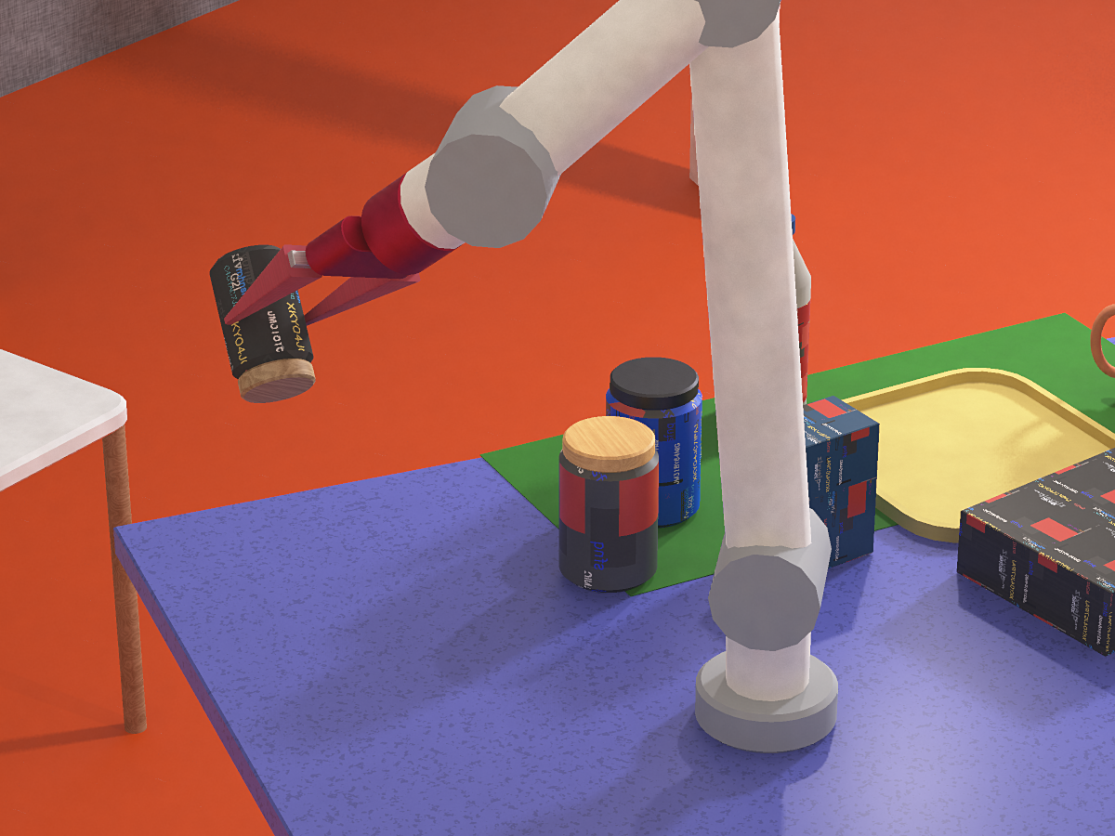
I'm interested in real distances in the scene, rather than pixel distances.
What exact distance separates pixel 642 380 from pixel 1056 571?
39.0cm

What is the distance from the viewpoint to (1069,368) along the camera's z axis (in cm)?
298.2

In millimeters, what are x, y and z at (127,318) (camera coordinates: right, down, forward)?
(-688, -160, 5028)

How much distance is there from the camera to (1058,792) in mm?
2348

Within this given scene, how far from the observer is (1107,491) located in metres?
2.640

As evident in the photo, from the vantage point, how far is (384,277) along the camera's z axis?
2282 millimetres

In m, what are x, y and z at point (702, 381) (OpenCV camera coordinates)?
(0.223, -0.056, 4.823)

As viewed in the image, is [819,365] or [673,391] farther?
[819,365]

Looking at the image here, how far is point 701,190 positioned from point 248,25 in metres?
4.108

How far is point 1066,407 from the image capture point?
287.8 cm

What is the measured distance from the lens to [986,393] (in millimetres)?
2928

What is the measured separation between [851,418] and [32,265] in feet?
9.301

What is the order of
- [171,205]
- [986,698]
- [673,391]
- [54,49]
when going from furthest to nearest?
[54,49], [171,205], [673,391], [986,698]

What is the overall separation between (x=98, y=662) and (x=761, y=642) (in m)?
1.901

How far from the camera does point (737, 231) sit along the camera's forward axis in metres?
2.224

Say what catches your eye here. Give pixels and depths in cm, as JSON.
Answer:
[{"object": "jar", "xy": [264, 333], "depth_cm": 232.4}]

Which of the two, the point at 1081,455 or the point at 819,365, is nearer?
the point at 1081,455

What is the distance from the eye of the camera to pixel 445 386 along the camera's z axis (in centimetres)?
480.8
